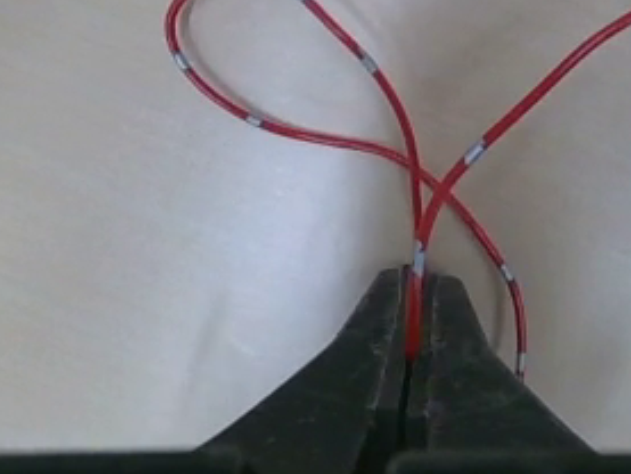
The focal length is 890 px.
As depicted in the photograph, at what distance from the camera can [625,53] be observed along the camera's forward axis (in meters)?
0.131

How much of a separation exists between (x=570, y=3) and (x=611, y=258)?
0.042m

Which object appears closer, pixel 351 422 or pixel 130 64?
pixel 351 422

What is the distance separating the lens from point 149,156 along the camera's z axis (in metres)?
0.150

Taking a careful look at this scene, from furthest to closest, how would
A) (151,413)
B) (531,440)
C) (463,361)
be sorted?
(151,413), (463,361), (531,440)

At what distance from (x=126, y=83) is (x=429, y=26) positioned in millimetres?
49

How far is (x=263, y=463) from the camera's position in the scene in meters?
0.075

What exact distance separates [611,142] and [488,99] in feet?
0.068

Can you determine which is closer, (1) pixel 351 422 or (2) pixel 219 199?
(1) pixel 351 422

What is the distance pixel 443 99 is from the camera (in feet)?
0.454

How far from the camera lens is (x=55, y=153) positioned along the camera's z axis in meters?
0.153

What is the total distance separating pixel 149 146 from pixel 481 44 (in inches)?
2.21

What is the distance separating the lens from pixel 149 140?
0.149 metres

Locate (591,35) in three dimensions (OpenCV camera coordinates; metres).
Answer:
(0.042, -0.031, 0.131)

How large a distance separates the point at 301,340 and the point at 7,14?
7.0 cm

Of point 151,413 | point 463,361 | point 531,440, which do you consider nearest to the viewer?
point 531,440

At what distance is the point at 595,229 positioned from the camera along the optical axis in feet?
0.460

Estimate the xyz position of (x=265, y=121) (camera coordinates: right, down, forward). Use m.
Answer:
(-0.008, -0.018, 0.144)

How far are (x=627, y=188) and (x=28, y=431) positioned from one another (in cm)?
11.4

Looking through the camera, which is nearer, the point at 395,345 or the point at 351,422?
the point at 351,422

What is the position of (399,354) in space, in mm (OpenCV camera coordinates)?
(11, 15, 116)

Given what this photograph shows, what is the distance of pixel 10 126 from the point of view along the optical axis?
153 mm

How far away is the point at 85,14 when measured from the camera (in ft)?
0.476
